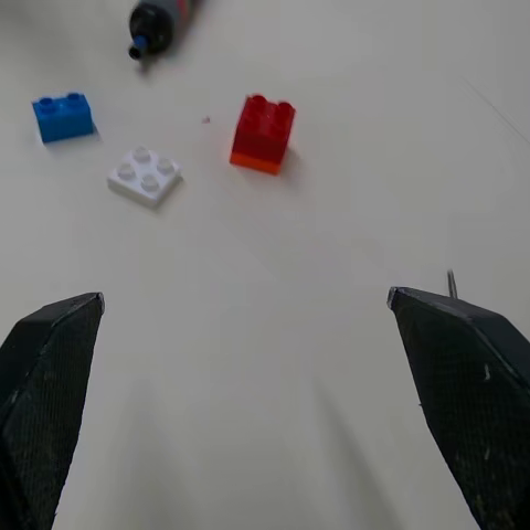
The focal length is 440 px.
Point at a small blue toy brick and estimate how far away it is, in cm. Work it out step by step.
Location: (63, 118)
Endpoints: (37, 121), (89, 111)
Span in the image = √((89 − 37)² + (121 − 111)²) = 53 px
Real span ≈ 3.1 cm
Distance from the camera = focal length × real span / span in the image = 440 × 3.1 / 53 = 25.7 cm
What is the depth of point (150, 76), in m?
0.319
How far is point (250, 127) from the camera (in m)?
0.254
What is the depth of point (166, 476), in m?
0.169
